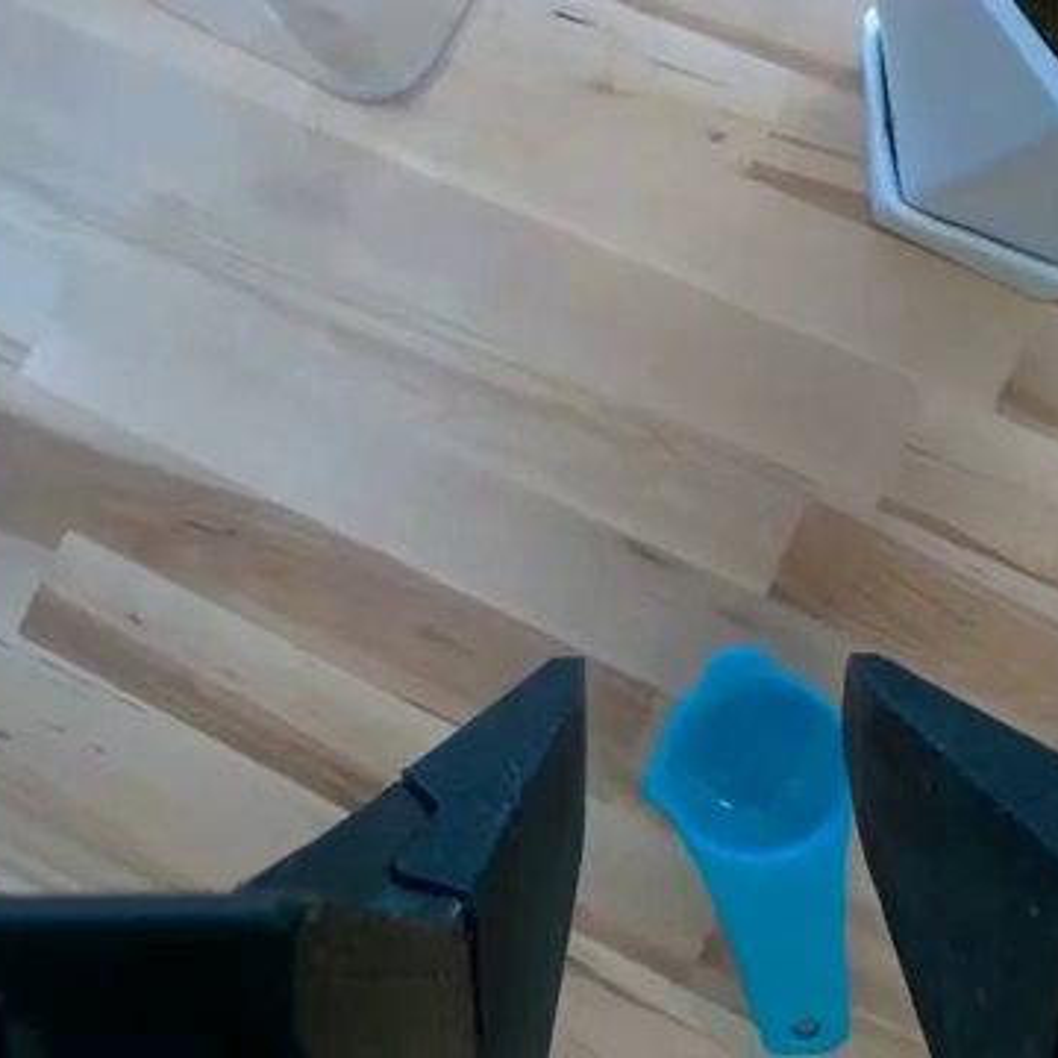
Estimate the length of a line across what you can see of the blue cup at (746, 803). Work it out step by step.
Real span ≈ 11.6 cm
Opposite edges: (746, 648), (746, 1000)
Apparent span = 1000 - 648 = 352 px
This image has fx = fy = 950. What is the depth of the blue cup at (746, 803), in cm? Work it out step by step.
Depth = focal length · real span / apparent span = 950 · 11.6 / 352 = 31.3 cm
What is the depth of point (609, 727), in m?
0.333
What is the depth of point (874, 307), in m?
0.336
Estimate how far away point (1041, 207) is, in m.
0.261
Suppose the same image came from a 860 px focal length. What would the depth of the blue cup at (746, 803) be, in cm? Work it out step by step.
Depth = focal length · real span / apparent span = 860 · 11.6 / 352 = 28.3 cm
